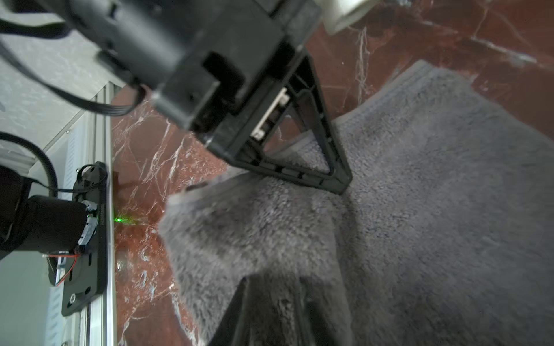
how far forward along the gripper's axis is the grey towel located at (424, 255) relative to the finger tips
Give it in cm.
2.0
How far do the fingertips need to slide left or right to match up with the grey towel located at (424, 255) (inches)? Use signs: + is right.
3.6
